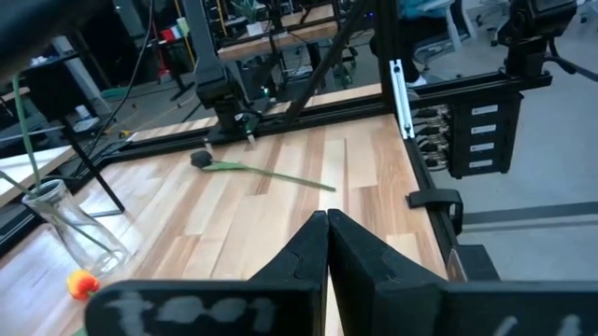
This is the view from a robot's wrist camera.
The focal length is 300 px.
Depth-wise, of the surface at (x=252, y=22) and the surface at (x=492, y=23), the nearer is the surface at (x=252, y=22).
Relative to the camera, the surface at (x=547, y=104) is deeper than the surface at (x=234, y=206) by 1.5 meters.
The estimated depth of the surface at (x=46, y=313) from the camera is 0.4 meters.
Of the surface at (x=149, y=127) and the surface at (x=408, y=26), the one in front from the camera's view is the surface at (x=408, y=26).
Between the surface at (x=149, y=127) and the surface at (x=46, y=313), the distance is 3.3 meters.
